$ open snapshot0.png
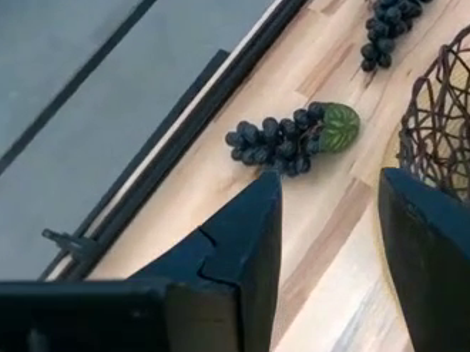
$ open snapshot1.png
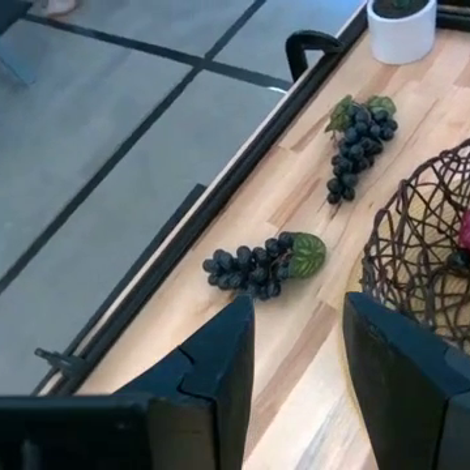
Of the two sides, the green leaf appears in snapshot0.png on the right.
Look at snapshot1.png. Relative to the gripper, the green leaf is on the right.
